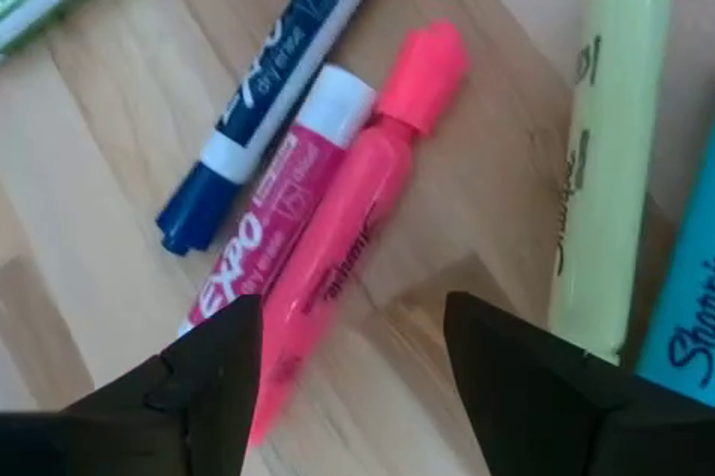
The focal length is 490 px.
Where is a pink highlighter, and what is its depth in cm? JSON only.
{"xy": [356, 213], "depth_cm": 13.0}
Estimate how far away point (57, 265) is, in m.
0.17
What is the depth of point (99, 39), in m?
0.17
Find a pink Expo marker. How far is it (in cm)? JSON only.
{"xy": [283, 200], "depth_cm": 13.3}
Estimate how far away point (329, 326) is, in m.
0.14
